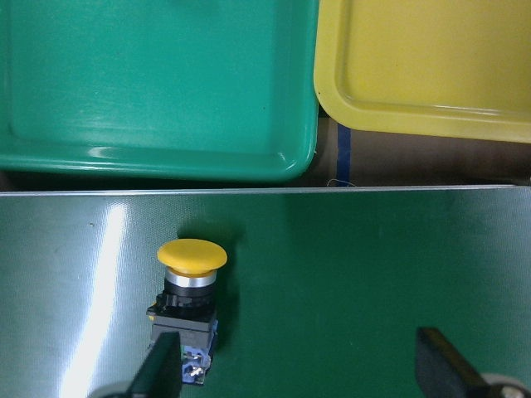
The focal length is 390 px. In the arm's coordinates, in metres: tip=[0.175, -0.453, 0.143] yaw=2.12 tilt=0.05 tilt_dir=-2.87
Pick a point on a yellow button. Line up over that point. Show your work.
Yellow button: at (191, 257)
Spot straight below the gripper: (286, 287)
Error right in the picture ~ -0.053 m
Error up in the picture ~ 0.025 m
Picture right, in the arm's axes = (cos(yaw), sin(yaw)) = (cos(2.12), sin(2.12)) = (-0.522, 0.853)
Picture up, in the arm's axes = (-sin(yaw), cos(yaw)) = (-0.853, -0.522)
Move = error right * picture right + error up * picture up = -0.053 * (-0.522, 0.853) + 0.025 * (-0.853, -0.522) = (0.006, -0.058) m
New position = tip + move = (0.175, -0.453) + (0.006, -0.058) = (0.181, -0.511) m
Length of the move = sqrt(0.006**2 + (-0.058)**2) = 0.058 m
Lined up before the move (within 0.02 m)? 0.058 >= 0.02, so no
